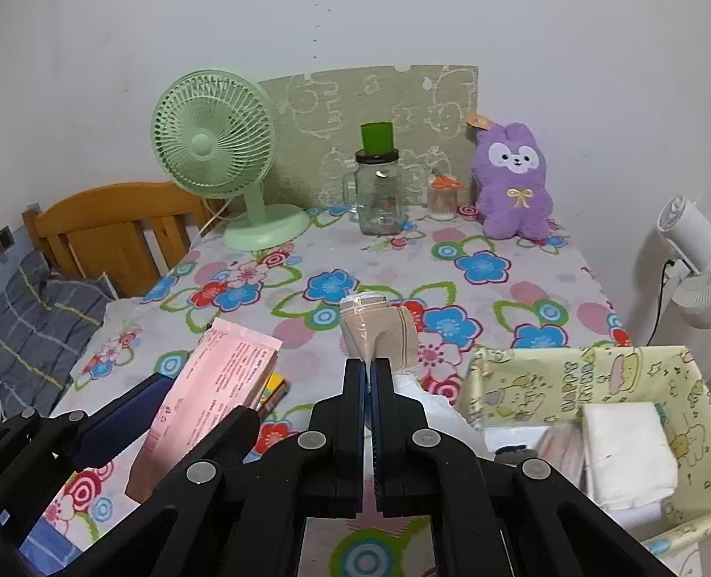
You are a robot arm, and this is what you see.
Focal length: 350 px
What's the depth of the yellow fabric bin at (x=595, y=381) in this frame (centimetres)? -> 21.5
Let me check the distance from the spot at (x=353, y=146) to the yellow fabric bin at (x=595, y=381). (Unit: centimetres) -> 59.3
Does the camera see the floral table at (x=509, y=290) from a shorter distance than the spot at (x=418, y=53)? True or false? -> True.
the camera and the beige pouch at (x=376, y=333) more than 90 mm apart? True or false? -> True.
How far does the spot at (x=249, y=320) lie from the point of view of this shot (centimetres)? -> 44.2
